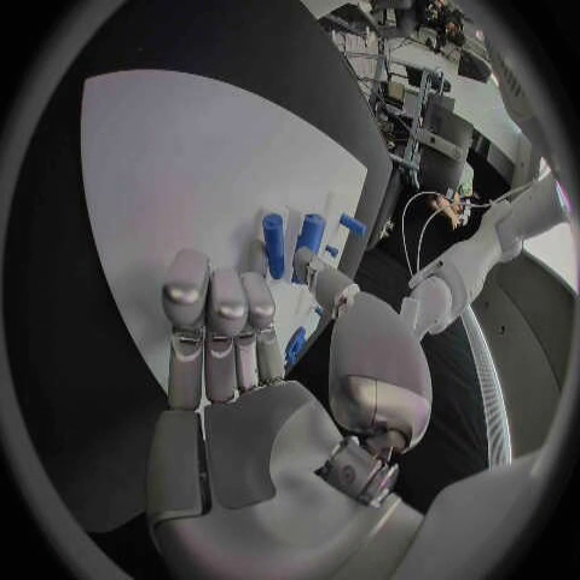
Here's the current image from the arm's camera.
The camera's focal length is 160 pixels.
[request] Guess how far pixel [184, 196] is from the lens. Answer in mm. Roughly is fine.
[reply] 77 mm
[request] Which is the far one, pixel [148, 348] or the board at [192, 157]?
[reply] Pixel [148, 348]
[request] Judging by depth only, is pixel [238, 175] nearer to the viewer than pixel [344, 121]?
[reply] Yes
[request] Is pixel [214, 143] less than 200 mm from the camera?
[reply] Yes
